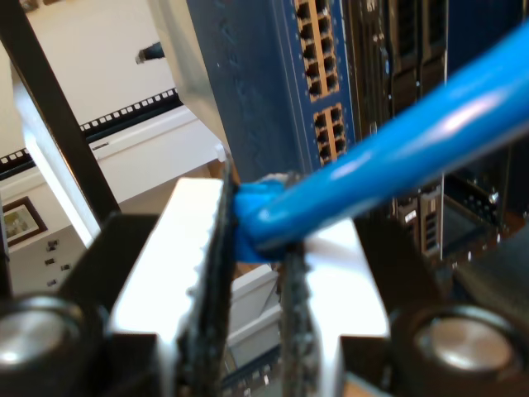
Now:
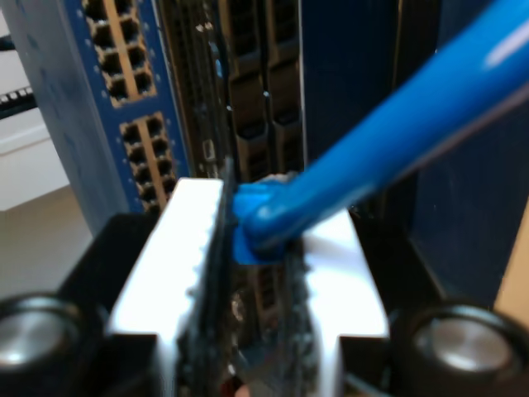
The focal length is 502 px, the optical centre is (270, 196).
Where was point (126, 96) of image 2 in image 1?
[320, 93]
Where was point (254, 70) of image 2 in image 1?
[412, 66]
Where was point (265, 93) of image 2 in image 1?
[417, 83]
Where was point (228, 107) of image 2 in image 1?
[389, 96]
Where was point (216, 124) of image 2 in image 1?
[379, 110]
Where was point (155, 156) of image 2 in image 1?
[334, 137]
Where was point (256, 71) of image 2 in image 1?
[412, 66]
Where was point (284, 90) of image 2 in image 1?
[432, 80]
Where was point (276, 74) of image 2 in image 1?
[427, 68]
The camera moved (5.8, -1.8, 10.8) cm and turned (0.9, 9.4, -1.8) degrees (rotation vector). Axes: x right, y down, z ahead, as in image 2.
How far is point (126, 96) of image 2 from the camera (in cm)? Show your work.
In image 1: (320, 93)
Lens distortion: small
Corrected for the turn = (320, 93) rotated by (-0.9, -9.4, 1.8) degrees = (240, 102)
Disparity in x = 240 - 126 = 114 px
Pixels from centre = 240 - 270 = -30 px
Depth = (focal length * move right - pixels from centre * move ahead) / disparity = (502 * 5.8 - (-30) * 10.8) / 114 = (2911.6 - (-324)) / 114 = 3235.6 / 114 = 28.4 cm
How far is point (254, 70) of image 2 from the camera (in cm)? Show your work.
In image 1: (412, 66)
Lens distortion: small
Corrected for the turn = (412, 66) rotated by (-0.9, -9.4, 1.8) degrees = (330, 82)
Disparity in x = 330 - 254 = 76 px
Pixels from centre = 330 - 270 = 60 px
Depth = (focal length * move right - pixels from centre * move ahead) / disparity = (502 * 5.8 - 60 * 10.8) / 76 = (2911.6 - 648) / 76 = 2263.6 / 76 = 29.8 cm
